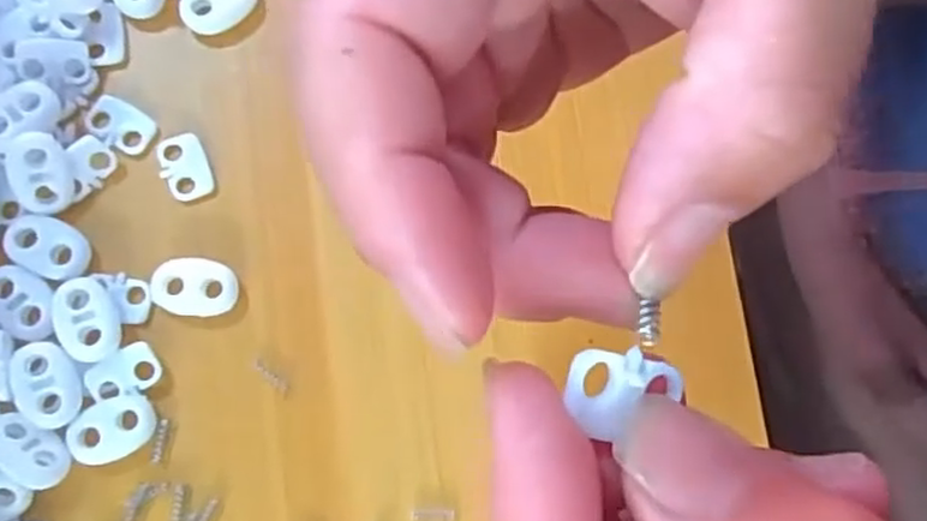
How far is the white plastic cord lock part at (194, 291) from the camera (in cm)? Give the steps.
Opposite edges: (149, 284), (240, 290)
True span ~ 2.5 cm
Span in the image = sqrt((240 - 149)**2 + (290 - 284)**2) = 91 px
Focal length ~ 820 px
Depth = focal length * true span / span in the image = 820 * 2.5 / 91 = 22.5 cm
